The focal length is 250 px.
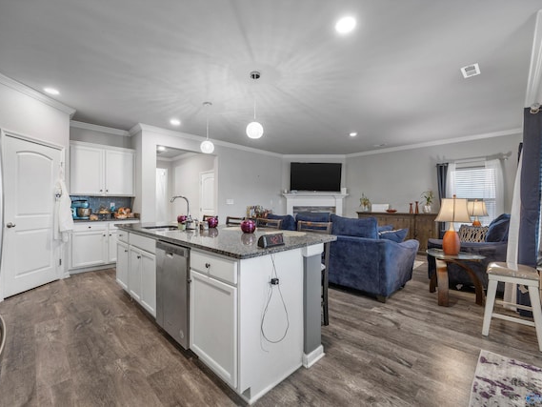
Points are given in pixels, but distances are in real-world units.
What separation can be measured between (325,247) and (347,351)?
2.95 feet

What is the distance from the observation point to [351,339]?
7.42 ft

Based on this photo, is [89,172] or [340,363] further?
[89,172]

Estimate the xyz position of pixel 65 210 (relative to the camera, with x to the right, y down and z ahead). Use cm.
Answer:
(-306, 10, 365)

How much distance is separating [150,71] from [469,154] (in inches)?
250

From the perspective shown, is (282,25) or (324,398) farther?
(282,25)

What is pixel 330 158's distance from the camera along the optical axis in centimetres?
773

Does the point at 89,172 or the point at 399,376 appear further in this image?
the point at 89,172

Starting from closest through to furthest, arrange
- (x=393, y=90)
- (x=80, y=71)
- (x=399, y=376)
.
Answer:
(x=399, y=376), (x=80, y=71), (x=393, y=90)

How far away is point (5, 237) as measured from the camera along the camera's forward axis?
302cm

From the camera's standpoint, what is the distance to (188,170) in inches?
293

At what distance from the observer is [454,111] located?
4129mm

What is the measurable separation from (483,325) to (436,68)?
261 centimetres

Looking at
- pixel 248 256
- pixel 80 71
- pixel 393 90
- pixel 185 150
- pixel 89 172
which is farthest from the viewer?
pixel 185 150

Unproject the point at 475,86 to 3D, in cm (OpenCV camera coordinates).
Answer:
(254, -146, 328)

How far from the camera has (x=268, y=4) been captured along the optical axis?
1882 millimetres

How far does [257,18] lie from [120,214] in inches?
169

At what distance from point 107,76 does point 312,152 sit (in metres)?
5.54

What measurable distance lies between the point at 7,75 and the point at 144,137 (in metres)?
1.99

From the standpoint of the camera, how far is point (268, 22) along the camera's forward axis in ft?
6.78

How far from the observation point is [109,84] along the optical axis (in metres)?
3.08

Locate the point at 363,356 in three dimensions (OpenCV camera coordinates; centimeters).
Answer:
(72, 119, 202)

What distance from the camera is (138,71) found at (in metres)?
2.78
